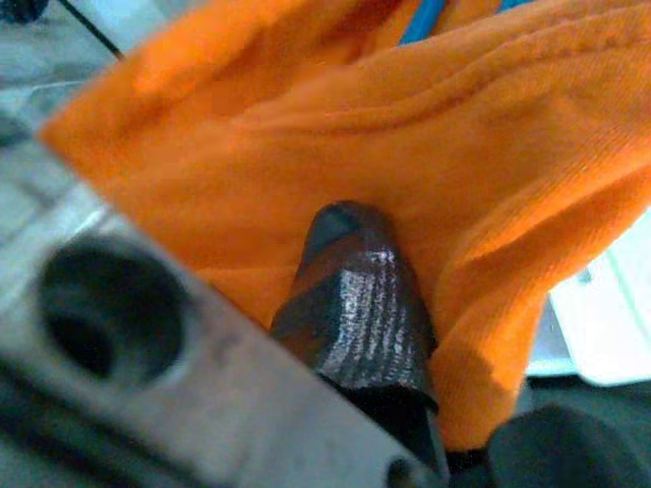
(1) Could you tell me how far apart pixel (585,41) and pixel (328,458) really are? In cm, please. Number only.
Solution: 8.0
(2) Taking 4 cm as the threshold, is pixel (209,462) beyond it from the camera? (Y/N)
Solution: Y
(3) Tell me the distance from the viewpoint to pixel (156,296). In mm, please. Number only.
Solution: 42
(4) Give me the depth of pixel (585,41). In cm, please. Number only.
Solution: 6.9
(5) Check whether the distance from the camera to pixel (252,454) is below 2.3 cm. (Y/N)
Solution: N
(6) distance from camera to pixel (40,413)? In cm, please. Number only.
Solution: 4.1
